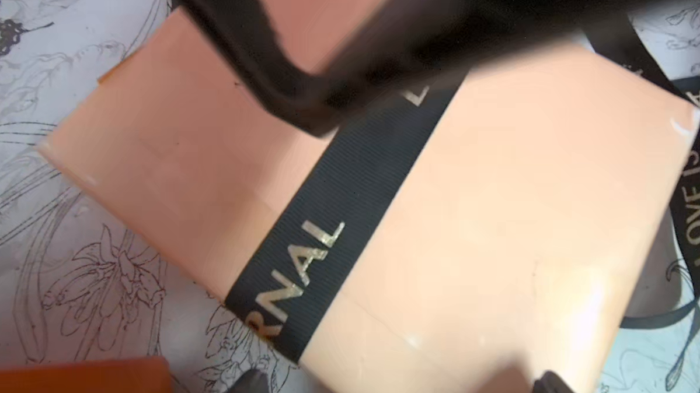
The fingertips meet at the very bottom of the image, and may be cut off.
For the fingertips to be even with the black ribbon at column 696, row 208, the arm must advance 3.7 inches.
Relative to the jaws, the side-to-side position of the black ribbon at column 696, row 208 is 5.4 inches right.
